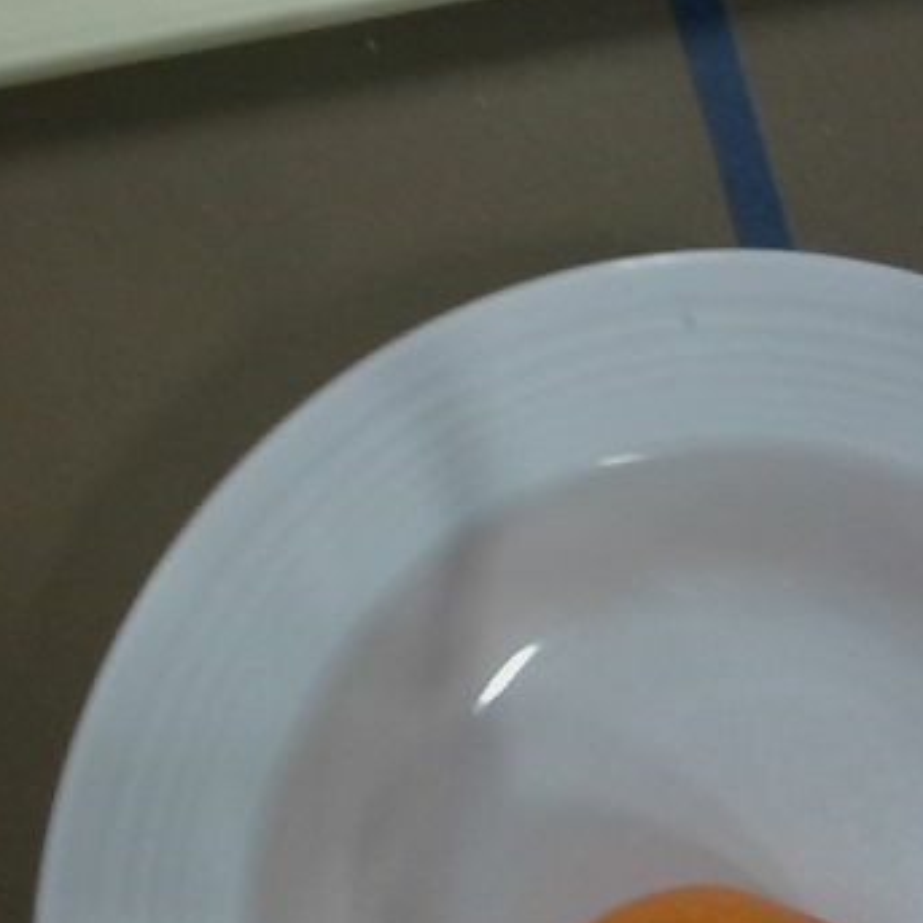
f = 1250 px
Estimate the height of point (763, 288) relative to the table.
1.2in.
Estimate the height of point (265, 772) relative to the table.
0.9in.
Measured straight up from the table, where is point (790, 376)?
1.0in.
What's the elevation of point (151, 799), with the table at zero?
1.1in.
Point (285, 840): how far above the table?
0.8in.
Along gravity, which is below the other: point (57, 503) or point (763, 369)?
Point (57, 503).
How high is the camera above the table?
8.5in.
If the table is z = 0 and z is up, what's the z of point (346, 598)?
1.0in.
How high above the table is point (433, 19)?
0.0in.
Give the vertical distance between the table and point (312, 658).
0.9in.
